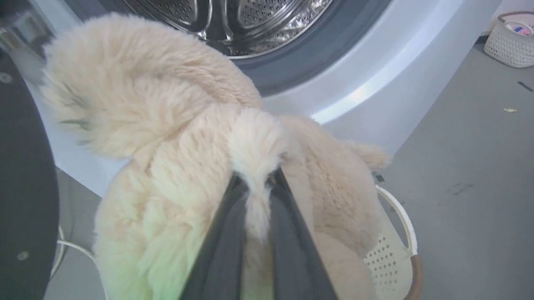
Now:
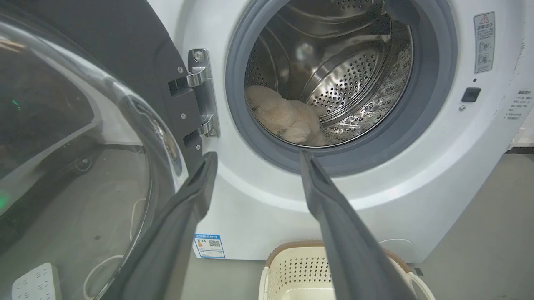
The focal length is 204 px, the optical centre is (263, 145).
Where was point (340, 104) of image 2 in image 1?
[283, 0]
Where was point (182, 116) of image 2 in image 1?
out of view
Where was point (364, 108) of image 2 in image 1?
[313, 1]
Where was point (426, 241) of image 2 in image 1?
[392, 147]
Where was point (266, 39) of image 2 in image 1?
out of view
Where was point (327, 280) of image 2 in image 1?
hidden
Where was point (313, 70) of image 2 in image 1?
out of view
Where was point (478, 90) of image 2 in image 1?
out of view
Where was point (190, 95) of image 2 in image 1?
out of view
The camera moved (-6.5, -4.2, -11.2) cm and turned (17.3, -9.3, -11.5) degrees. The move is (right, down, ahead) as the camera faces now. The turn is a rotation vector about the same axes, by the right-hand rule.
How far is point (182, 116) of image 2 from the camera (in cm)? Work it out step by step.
Match in image 1: out of view, so can't triangulate
Depth by eye ≈ 26.4 cm
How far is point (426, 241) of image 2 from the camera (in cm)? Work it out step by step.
Match in image 1: (392, 147)
Lens distortion: too large to triangulate
Depth by eye ≈ 46.0 cm
